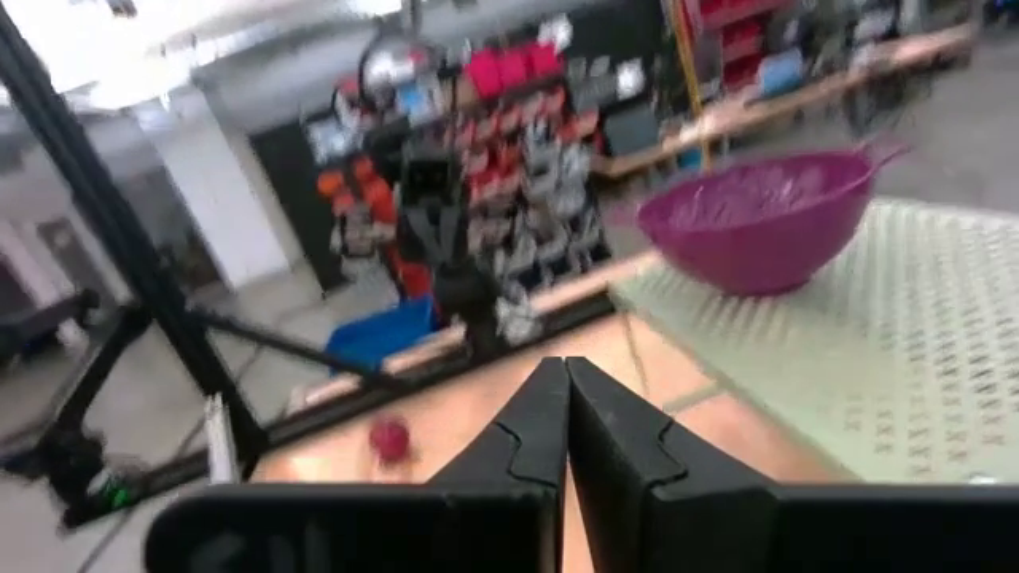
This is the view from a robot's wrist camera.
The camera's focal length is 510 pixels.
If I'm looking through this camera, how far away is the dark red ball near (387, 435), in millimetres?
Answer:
593 mm
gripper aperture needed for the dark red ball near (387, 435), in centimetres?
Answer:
4.6 cm
